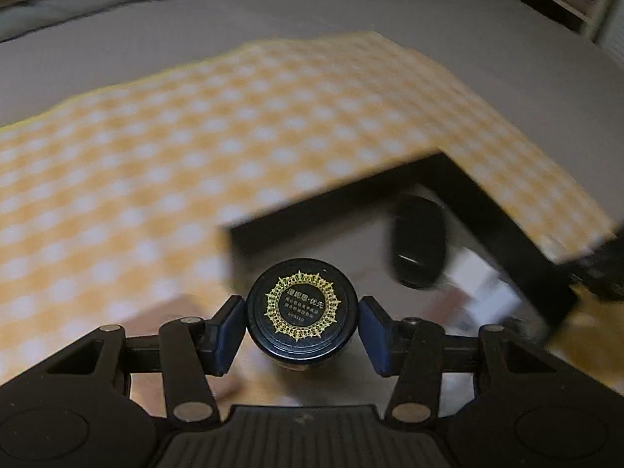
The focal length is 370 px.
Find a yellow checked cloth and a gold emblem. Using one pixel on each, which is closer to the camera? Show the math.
Yellow checked cloth: pixel (51, 227), depth ≈ 27.2 cm
Gold emblem: pixel (315, 329), depth ≈ 13.7 cm
Comparison: 13.7 < 27.2
Closer to the camera: gold emblem
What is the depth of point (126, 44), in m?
0.49
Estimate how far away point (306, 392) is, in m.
0.22
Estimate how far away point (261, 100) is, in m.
0.41
